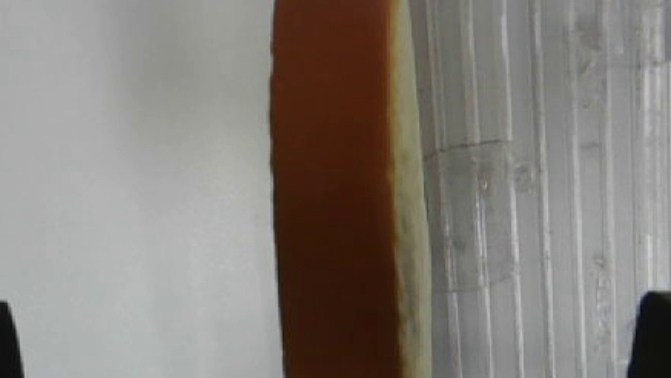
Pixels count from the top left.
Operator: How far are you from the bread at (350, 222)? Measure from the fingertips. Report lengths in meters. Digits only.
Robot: 0.021
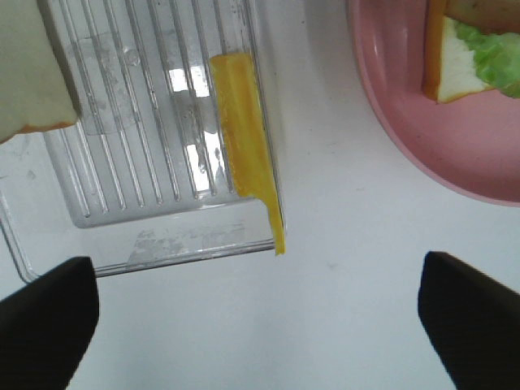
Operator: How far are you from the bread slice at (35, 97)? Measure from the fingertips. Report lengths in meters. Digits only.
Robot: 0.140
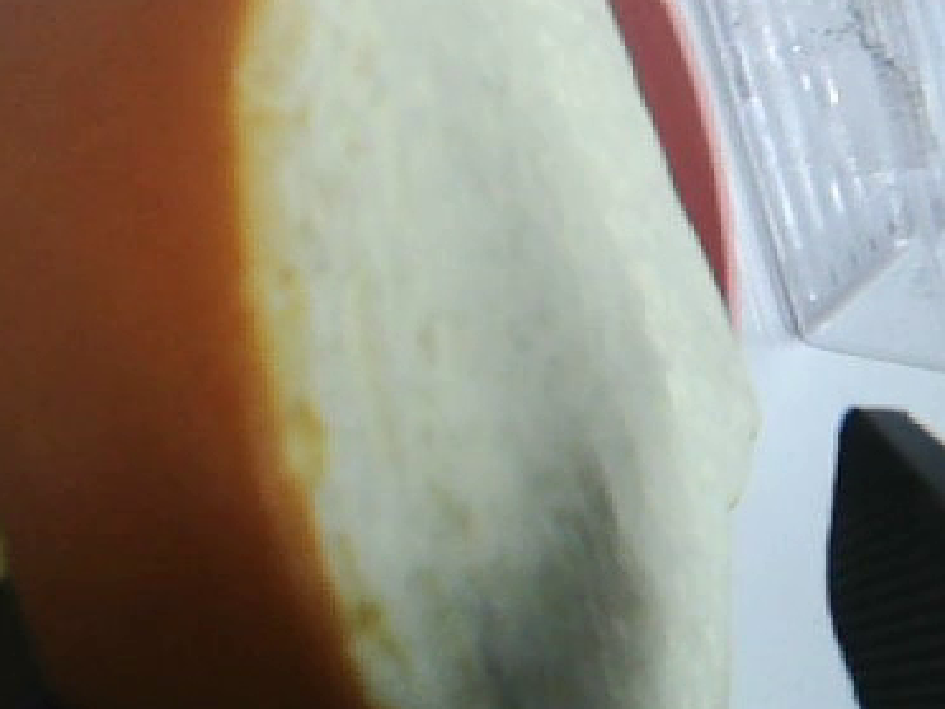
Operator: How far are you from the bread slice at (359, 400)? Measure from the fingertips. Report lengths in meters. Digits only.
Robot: 0.051
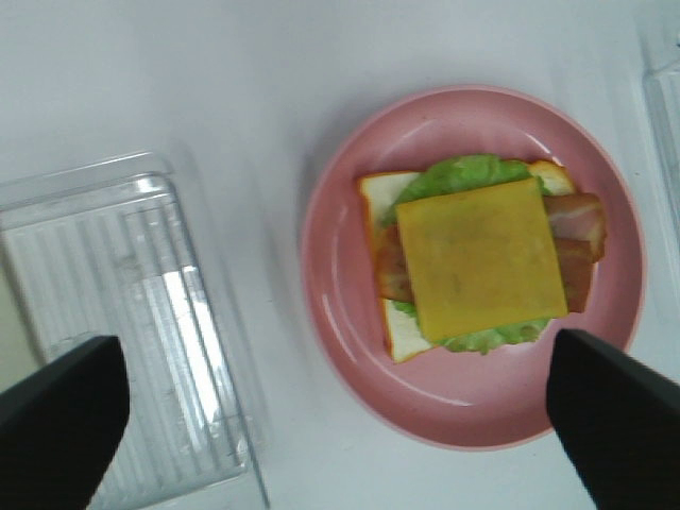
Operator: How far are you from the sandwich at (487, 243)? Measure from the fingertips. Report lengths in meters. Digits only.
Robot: 0.193
